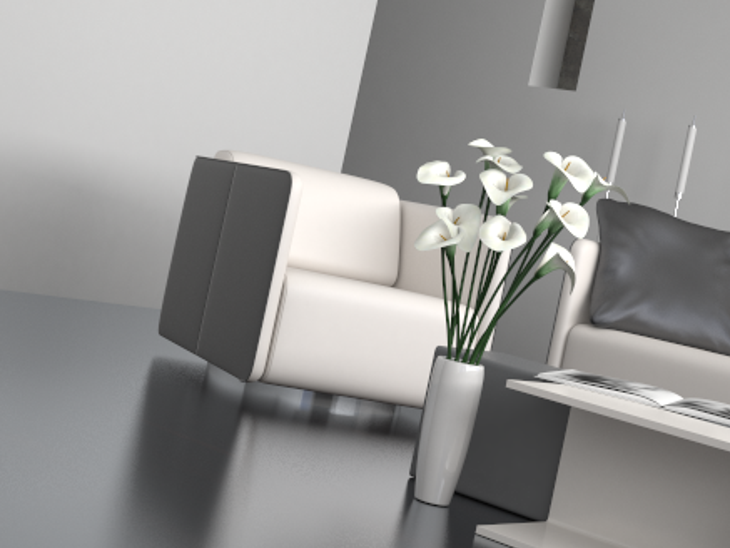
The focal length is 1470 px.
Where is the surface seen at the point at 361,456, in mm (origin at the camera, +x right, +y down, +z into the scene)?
(-11, 444, 3661)

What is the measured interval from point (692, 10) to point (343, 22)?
6.28 ft

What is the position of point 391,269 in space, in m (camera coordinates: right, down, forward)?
(0.09, -0.02, 4.93)

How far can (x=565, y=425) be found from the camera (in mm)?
3291

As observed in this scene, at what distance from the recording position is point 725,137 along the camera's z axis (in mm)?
7424

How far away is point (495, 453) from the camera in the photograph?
3.39 meters

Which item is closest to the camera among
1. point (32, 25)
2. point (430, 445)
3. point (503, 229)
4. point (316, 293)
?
point (503, 229)

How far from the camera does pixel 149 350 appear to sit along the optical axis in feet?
15.9

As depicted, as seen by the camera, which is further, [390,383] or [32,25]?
[32,25]

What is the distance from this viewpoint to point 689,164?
7200 mm

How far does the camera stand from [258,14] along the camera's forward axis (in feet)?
21.3

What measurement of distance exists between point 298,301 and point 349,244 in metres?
0.72

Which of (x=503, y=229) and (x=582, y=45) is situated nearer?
(x=503, y=229)

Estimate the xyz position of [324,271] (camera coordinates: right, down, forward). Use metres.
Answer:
(-0.13, -0.01, 4.83)

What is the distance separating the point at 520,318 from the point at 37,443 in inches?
211

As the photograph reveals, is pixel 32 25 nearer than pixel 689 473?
No

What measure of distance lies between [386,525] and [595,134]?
526 cm

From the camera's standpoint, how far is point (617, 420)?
3.18 m

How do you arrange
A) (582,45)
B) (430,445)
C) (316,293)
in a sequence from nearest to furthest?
(430,445) → (316,293) → (582,45)

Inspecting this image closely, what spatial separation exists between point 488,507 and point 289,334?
101 cm

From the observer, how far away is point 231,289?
4.37 m

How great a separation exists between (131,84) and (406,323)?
2.21 metres

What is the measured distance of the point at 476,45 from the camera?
8.44 meters
